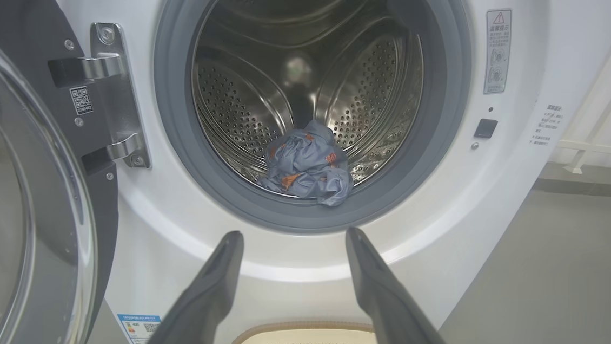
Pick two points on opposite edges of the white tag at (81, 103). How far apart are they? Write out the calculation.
Physical size ≈ 2.0 cm
Edges: (77, 87), (85, 113)
Size in pixels = √((85 - 77)² + (113 - 87)²) = 27 px
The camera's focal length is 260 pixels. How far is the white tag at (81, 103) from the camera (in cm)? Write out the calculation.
Distance from the camera = focal length × physical size / size in pixels = 260 × 2.0 / 27 = 19.3 cm
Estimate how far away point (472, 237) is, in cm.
36.2
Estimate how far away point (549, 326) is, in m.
0.570
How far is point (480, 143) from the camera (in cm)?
30.5
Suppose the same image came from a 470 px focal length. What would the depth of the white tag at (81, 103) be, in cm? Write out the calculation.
Distance from the camera = focal length × physical size / size in pixels = 470 × 2.0 / 27 = 34.8 cm
